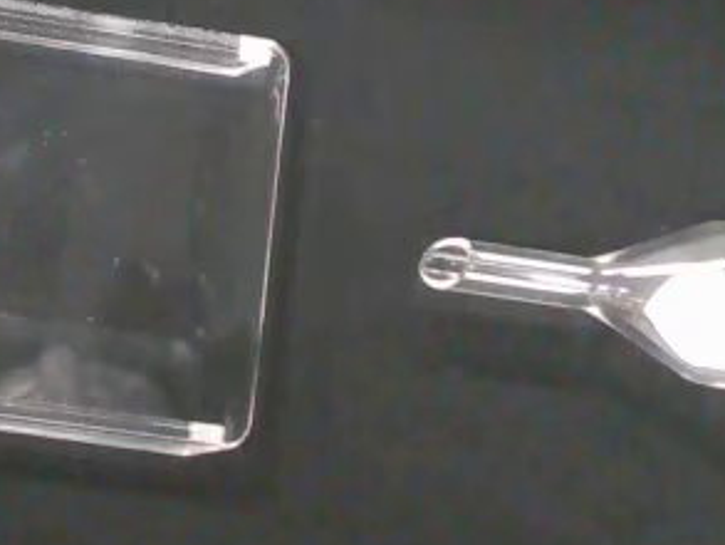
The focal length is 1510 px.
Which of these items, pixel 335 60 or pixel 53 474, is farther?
pixel 335 60

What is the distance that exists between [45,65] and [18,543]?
0.350 ft

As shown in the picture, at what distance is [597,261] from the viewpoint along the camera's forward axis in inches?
13.02

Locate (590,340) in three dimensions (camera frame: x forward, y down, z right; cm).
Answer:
(33.3, 1.5, 5.0)

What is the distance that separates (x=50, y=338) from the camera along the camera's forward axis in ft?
1.015

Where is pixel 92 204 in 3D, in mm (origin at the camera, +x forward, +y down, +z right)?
(322, -15, -58)

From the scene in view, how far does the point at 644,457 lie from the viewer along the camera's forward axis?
1.069 ft

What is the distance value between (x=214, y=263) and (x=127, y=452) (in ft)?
0.149

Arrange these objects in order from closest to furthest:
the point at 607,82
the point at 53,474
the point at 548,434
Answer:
the point at 53,474 → the point at 548,434 → the point at 607,82

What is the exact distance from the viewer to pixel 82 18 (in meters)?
0.339

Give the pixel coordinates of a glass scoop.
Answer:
[696,305]

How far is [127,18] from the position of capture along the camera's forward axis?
341 millimetres

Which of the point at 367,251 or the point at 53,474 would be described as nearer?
the point at 53,474

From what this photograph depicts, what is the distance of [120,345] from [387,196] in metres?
0.069

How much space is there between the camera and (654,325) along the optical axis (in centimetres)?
32.9

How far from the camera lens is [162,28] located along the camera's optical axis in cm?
34.2

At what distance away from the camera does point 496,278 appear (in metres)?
0.330

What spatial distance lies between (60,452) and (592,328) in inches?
4.66
